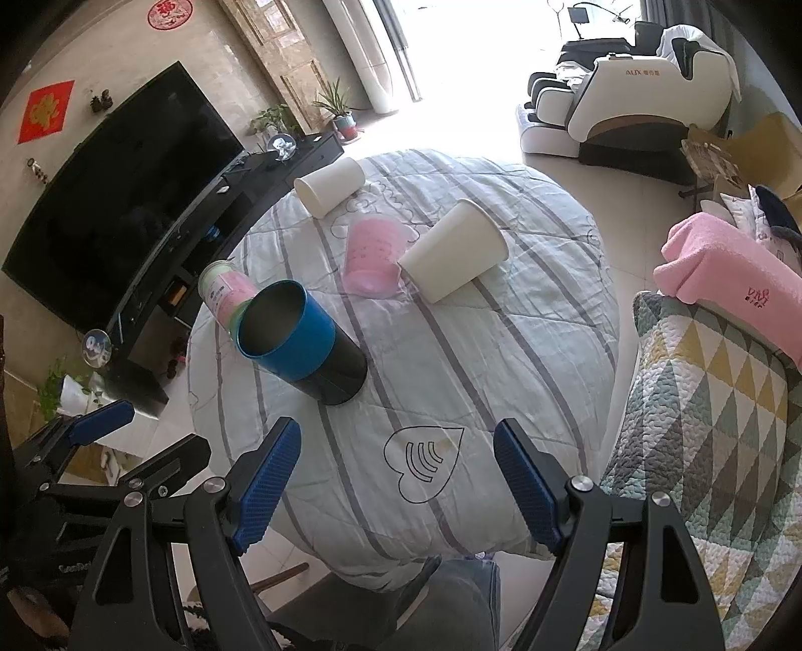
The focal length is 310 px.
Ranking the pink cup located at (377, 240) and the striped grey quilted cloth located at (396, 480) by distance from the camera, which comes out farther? the pink cup
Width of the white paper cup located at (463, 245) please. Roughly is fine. 6 centimetres
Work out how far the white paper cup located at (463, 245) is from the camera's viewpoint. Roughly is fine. 26 centimetres
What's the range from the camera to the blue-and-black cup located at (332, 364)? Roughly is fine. 23 centimetres
